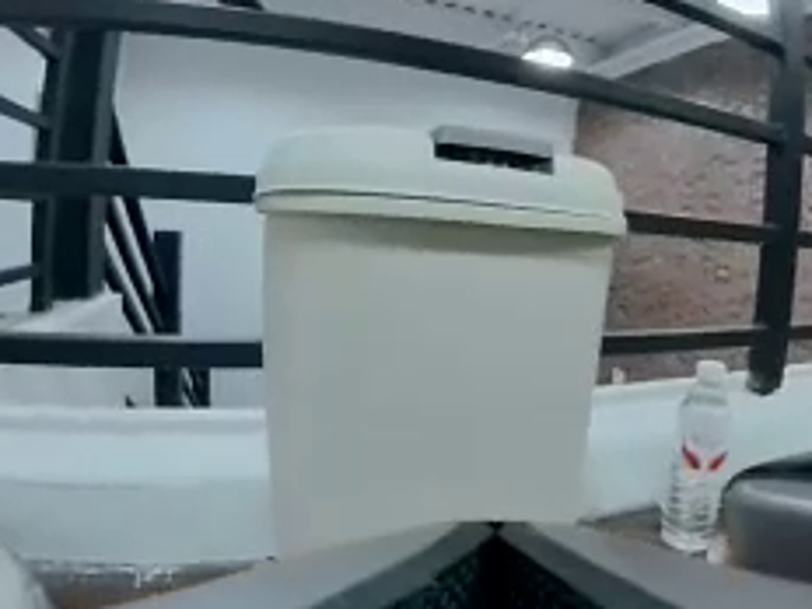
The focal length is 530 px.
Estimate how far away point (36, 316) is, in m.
1.107
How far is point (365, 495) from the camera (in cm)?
24.8
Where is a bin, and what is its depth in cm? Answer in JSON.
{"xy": [428, 327], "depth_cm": 24.8}
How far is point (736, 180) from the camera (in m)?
3.789
